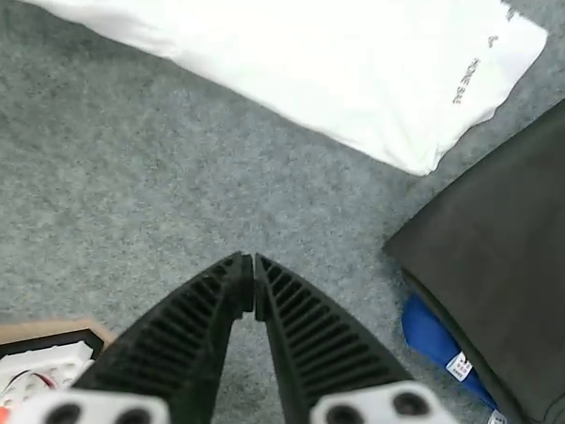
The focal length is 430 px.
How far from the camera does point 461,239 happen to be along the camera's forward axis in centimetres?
23.7

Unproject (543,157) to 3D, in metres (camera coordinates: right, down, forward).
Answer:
(0.142, -0.030, 0.234)

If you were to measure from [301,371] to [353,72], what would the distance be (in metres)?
0.178

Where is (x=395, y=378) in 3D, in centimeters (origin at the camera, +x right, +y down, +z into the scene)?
(2.2, 3.3, 8.5)

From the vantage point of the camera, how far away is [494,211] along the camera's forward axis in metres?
0.237

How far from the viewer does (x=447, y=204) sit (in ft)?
0.784

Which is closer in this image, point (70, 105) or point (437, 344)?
point (70, 105)

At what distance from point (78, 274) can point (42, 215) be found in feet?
0.124

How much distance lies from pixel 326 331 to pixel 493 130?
7.81 inches

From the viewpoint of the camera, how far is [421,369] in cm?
28.9

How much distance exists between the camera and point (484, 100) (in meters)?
0.239

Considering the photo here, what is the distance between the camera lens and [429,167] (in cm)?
24.7

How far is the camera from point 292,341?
0.314 ft

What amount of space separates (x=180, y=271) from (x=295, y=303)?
15.3cm

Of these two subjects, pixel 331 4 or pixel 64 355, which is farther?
pixel 64 355

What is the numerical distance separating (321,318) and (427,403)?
0.104ft

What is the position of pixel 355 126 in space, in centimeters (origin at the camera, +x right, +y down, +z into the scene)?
(4.0, -4.7, 23.5)

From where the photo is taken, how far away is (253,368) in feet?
0.896

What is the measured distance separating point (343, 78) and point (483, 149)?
0.305ft

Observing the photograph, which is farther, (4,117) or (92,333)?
(92,333)

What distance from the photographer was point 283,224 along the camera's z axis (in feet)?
0.811
